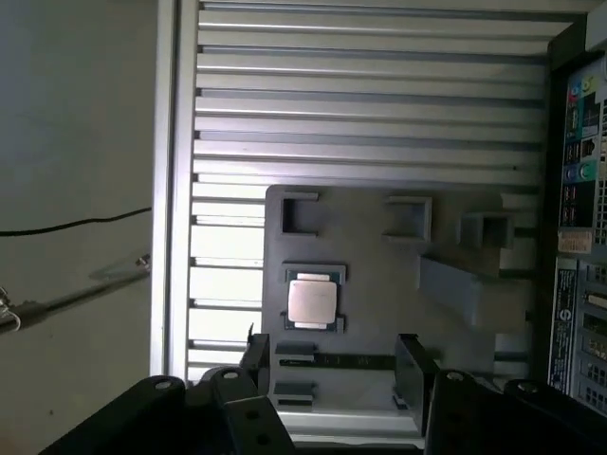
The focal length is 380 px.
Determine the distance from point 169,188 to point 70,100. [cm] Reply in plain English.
The distance of point 169,188 from point 70,100 is about 110.7 cm.
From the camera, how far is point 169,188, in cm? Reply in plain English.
The z-distance from the camera to point 169,188 is 35.2 cm.
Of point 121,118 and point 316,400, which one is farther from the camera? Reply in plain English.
Of point 316,400 and point 121,118, the more distant from the viewpoint is point 121,118.
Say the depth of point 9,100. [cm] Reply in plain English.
From where the picture was taken, point 9,100 is about 119.2 cm away.
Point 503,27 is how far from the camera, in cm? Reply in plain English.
Point 503,27 is at a depth of 33.9 cm.
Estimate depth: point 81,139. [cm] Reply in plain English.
Point 81,139 lies at roughly 119.1 cm from the camera.
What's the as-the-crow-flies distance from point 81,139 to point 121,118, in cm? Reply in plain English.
distance from point 81,139 to point 121,118 is roughly 14.9 cm
